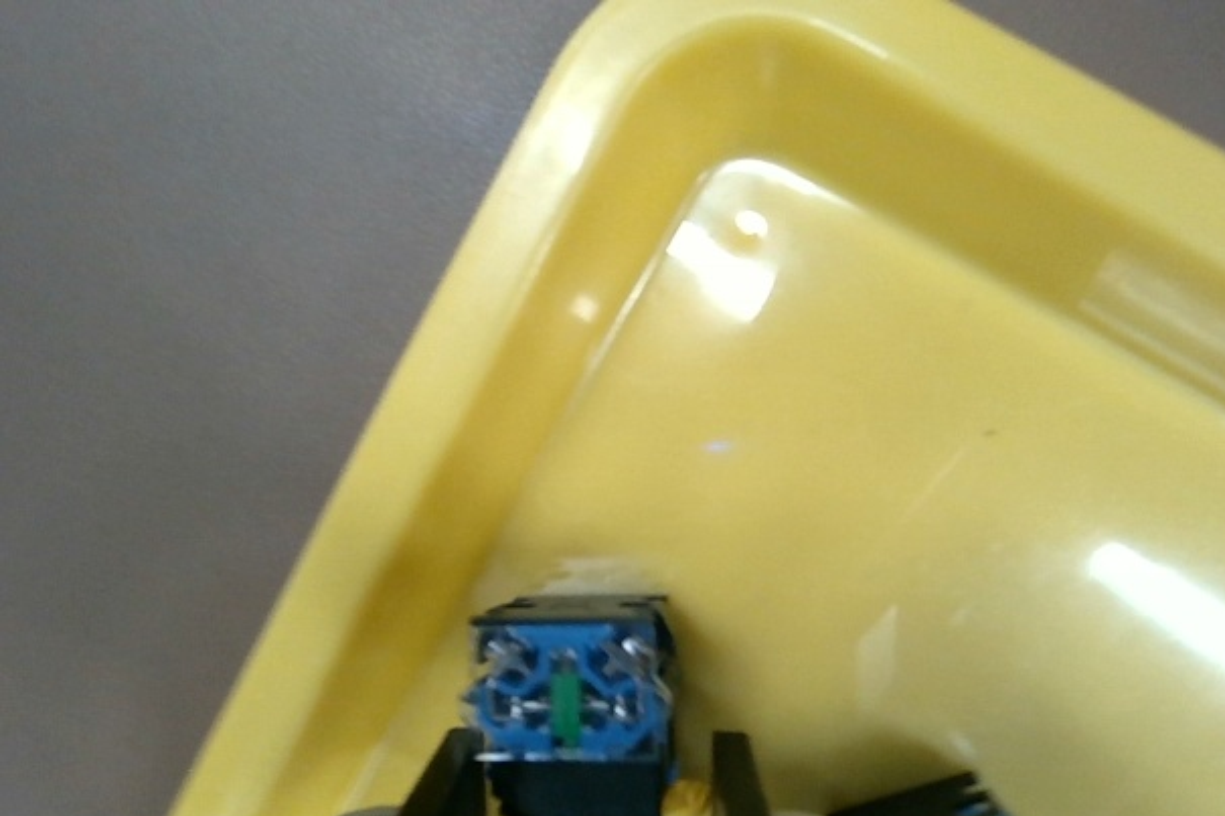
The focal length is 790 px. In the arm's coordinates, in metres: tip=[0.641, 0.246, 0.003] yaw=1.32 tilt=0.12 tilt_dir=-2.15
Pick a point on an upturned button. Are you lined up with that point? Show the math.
Upturned button: at (572, 709)
Going straight down, the gripper lands at: (601, 774)
Offset right in the picture ≈ 0.000 m
Offset up in the picture ≈ 0.024 m
Picture right, in the arm's axes = (cos(yaw), sin(yaw)) = (cos(1.32), sin(1.32)) = (0.248, 0.969)
Picture up, in the arm's axes = (-sin(yaw), cos(yaw)) = (-0.969, 0.248)
Move = offset right * picture right + offset up * picture up = 0.000 * (0.248, 0.969) + 0.024 * (-0.969, 0.248) = (-0.023, 0.006) m
Goal = tip + move = (0.641, 0.246) + (-0.023, 0.006) = (0.618, 0.252) m
Length of the move = sqrt((-0.023)^2 + 0.006^2) = 0.024 m
Lined up (within 0.02 m)? 0.024 >= 0.02, so no
